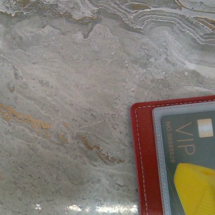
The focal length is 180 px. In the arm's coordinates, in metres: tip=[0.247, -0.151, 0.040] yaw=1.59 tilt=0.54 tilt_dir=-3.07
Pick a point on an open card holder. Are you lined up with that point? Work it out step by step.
Open card holder: pixel (142, 161)
Spot straight below the gripper: (87, 162)
Error right in the image ≈ 0.036 m
Error up in the image ≈ 0.002 m
Image right, in the arm's axes = (cos(yaw), sin(yaw)) = (cos(1.59), sin(1.59)) = (-0.019, 1.000)
Image up, in the arm's axes = (-sin(yaw), cos(yaw)) = (-1.000, -0.019)
Move = error right × image right + error up × image up = 0.036 × (-0.019, 1.000) + 0.002 × (-1.000, -0.019) = (-0.003, 0.036) m
New position = tip + move = (0.247, -0.151) + (-0.003, 0.036) = (0.244, -0.115) m
Distance to move = √((-0.003)² + 0.036²) = 0.036 m
Lined up (within 0.02 m)? 0.036 ≥ 0.02, so no
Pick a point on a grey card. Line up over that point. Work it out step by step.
Grey card: pixel (189, 139)
Spot straight below the gripper: (87, 162)
Error right in the image ≈ 0.064 m
Error up in the image ≈ 0.017 m
Image right, in the arm's axes = (cos(yaw), sin(yaw)) = (cos(1.59), sin(1.59)) = (-0.019, 1.000)
Image up, in the arm's axes = (-sin(yaw), cos(yaw)) = (-1.000, -0.019)
Move = error right × image right + error up × image up = 0.064 × (-0.019, 1.000) + 0.017 × (-1.000, -0.019) = (-0.018, 0.064) m
New position = tip + move = (0.247, -0.151) + (-0.018, 0.064) = (0.229, -0.087) m
Distance to move = √((-0.018)² + 0.064²) = 0.066 m
Lined up before the move (within 0.02 m)? 0.066 ≥ 0.02, so no
